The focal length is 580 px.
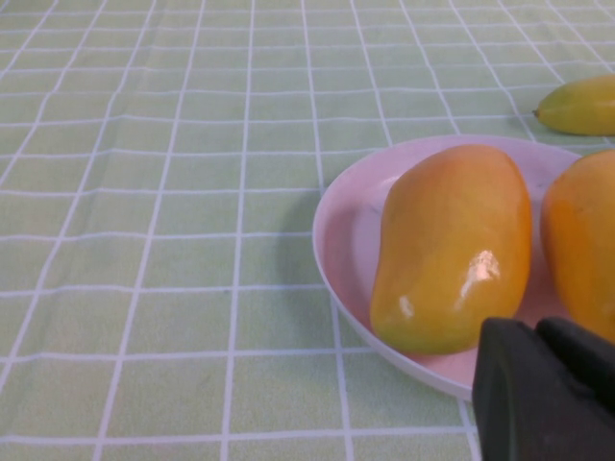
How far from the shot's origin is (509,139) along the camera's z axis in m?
0.353

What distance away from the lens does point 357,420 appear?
0.240m

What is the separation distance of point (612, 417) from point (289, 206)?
10.91 inches

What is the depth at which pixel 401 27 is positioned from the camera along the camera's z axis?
54.0 centimetres

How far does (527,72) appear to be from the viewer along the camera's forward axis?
1.539ft

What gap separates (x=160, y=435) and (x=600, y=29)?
518mm

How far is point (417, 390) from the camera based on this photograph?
250 mm

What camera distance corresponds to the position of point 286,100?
44.0 centimetres

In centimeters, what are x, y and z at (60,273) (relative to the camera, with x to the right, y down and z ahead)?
(-12.7, 1.8, 30.4)

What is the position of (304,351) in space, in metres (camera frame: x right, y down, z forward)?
(0.000, 0.052, 0.265)

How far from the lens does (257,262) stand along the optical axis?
30.9 cm

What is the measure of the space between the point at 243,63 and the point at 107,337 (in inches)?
11.41

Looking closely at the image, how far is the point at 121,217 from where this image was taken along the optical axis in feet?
1.106

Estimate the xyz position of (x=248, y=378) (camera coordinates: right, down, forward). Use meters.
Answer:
(-0.024, 0.062, 0.255)

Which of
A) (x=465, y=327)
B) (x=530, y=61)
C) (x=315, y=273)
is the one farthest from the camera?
(x=530, y=61)

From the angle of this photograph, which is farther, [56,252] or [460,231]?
[56,252]

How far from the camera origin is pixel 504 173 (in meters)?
0.266

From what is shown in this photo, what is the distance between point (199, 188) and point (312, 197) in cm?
7.0

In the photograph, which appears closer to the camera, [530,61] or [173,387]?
[173,387]

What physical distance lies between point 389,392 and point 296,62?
322mm

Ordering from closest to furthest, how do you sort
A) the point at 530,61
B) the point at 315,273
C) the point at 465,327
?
the point at 465,327, the point at 315,273, the point at 530,61

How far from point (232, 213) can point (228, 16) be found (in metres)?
0.297

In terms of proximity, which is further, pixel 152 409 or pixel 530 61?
pixel 530 61
